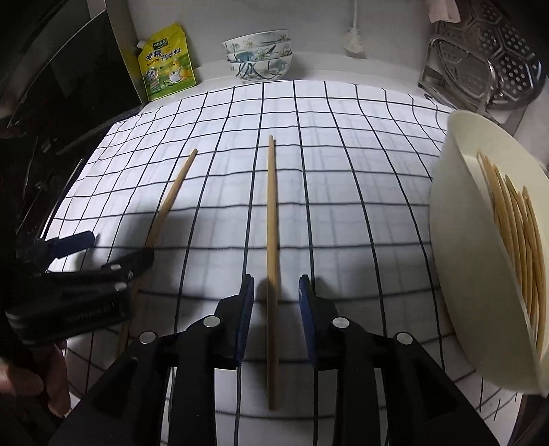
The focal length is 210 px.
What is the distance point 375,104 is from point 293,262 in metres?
0.269

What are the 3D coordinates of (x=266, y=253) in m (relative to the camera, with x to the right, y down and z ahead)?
(-0.006, 0.014, 0.148)

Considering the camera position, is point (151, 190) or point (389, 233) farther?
point (151, 190)

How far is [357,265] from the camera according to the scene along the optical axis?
0.138 metres

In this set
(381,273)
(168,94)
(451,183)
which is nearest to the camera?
(451,183)

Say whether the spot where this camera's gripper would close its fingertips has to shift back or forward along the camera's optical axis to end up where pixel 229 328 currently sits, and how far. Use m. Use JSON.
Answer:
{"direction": "back", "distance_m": 0.055}

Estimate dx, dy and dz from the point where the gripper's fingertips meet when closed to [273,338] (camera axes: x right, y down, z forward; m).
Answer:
(-0.002, 0.028, -0.011)

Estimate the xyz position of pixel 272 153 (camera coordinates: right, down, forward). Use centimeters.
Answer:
(-0.3, -8.1, 20.1)

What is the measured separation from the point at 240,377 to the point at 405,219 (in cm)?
17.2

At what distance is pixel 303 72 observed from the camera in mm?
345

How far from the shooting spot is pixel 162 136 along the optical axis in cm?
24.8

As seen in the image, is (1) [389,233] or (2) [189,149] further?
(2) [189,149]

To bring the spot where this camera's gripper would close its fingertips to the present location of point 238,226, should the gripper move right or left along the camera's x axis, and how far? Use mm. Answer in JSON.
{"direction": "left", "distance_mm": 30}

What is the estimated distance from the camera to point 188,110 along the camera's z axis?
270 mm

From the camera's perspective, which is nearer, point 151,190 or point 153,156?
point 151,190

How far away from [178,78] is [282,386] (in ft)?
1.757

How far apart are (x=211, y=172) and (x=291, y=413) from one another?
21.1 cm

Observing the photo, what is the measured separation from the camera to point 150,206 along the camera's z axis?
182 millimetres

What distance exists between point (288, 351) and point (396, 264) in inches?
3.81

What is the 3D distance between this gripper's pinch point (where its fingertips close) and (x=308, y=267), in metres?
0.028

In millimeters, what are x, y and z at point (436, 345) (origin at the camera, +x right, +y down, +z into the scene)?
(114, 79, 100)

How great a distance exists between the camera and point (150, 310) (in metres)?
0.130

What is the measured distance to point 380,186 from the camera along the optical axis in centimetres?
17.3

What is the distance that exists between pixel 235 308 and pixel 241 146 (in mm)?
180

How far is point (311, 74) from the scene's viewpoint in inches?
13.33

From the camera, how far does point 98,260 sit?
0.155 metres

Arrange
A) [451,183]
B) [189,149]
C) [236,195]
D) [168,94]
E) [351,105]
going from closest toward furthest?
[451,183] < [236,195] < [189,149] < [351,105] < [168,94]
